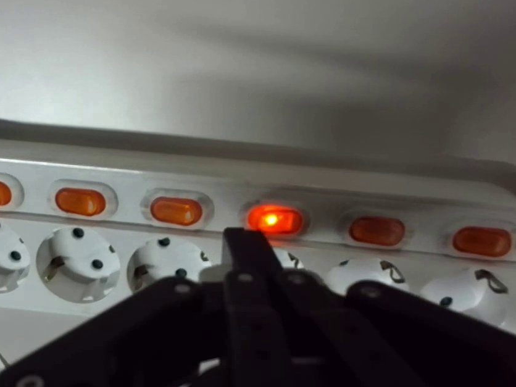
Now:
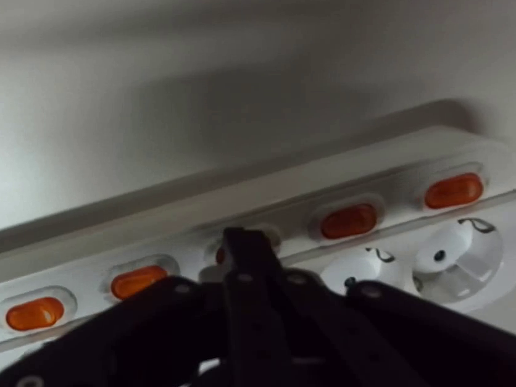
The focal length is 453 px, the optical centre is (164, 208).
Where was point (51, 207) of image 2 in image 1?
[125, 124]
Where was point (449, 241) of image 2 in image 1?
[460, 289]
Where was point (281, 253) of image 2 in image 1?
[305, 238]
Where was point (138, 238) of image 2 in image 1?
[190, 172]
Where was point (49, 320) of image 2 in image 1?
[89, 211]
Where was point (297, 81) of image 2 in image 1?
[380, 96]
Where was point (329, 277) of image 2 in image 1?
[335, 278]
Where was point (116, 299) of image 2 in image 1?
[151, 218]
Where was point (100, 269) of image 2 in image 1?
[148, 186]
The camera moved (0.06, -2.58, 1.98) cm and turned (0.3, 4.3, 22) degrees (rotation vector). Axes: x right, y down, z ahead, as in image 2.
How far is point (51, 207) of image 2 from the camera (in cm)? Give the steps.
Match in image 1: (125, 124)
Lens distortion: small
Corrected for the turn = (125, 124) rotated by (-0.3, -4.3, -22) degrees = (63, 153)
Shift in y = 153 - 207 = -54 px
Pixels from centre = 153 - 208 = -55 px
Depth = (focal length * move down - pixels from centre * move ahead) / shift = (453 * (-2.58) - (-55) * 1.98) / (-54) = (-1168.74 - (-108.9)) / (-54) = -1059.84 / (-54) = 19.6 cm
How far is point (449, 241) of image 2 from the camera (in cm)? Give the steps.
Match in image 1: (460, 289)
Lens distortion: small
Corrected for the turn = (460, 289) rotated by (-0.3, -4.3, -22) degrees = (423, 182)
Shift in y = 182 - 241 = -59 px
Pixels from centre = 182 - 208 = -26 px
Depth = (focal length * move down - pixels from centre * move ahead) / shift = (453 * (-2.58) - (-26) * 1.98) / (-59) = (-1168.74 - (-51.48)) / (-59) = -1117.26 / (-59) = 18.9 cm
